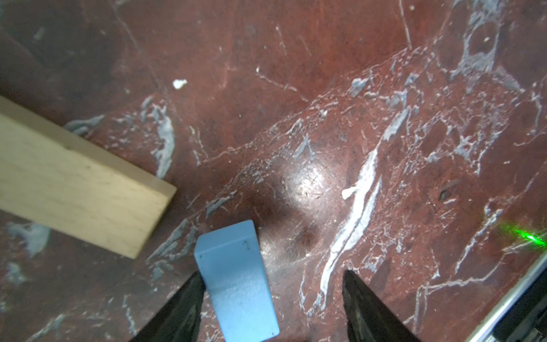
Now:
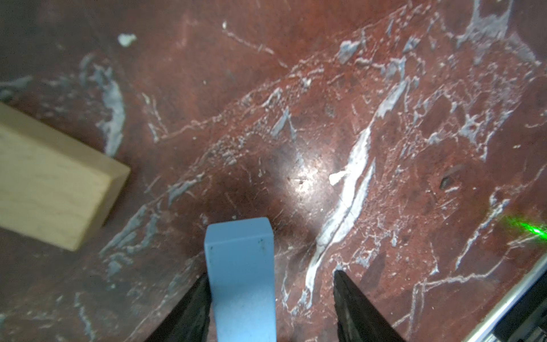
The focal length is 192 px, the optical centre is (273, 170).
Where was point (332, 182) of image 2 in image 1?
[344, 196]
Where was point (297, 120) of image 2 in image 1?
[315, 144]
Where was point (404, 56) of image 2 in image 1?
[406, 89]
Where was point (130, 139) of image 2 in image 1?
[177, 163]
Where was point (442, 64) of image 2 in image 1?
[438, 94]
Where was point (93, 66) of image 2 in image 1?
[151, 106]
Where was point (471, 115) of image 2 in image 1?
[465, 136]
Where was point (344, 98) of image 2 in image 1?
[355, 125]
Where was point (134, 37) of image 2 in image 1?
[185, 81]
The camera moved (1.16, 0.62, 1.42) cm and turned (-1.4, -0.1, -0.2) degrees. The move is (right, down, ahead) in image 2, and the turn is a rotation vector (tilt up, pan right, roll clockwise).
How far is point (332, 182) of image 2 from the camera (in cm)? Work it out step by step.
Same point in image 1: (344, 196)
Lens distortion: small
With the camera's turn undone = (344, 196) rotated by (1.4, 0.1, 0.2) degrees = (344, 191)
Shift in x = 344 - 332 = 12 px
Pixels from centre = 344 - 273 = 71 px
Depth = (focal length · move right - pixels from centre · move ahead) / shift = (192 · 1.16 - 71 · 1.42) / 12 = (222.72 - 100.82) / 12 = 121.9 / 12 = 10.2 cm
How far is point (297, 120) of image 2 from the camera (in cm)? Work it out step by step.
Same point in image 1: (315, 144)
Lens distortion: small
With the camera's turn undone = (315, 144) rotated by (1.4, 0.1, 0.2) degrees = (316, 139)
Shift in x = 316 - 297 = 19 px
Pixels from centre = 316 - 273 = 43 px
Depth = (focal length · move right - pixels from centre · move ahead) / shift = (192 · 1.16 - 43 · 1.42) / 19 = (222.72 - 61.06) / 19 = 161.66 / 19 = 8.5 cm
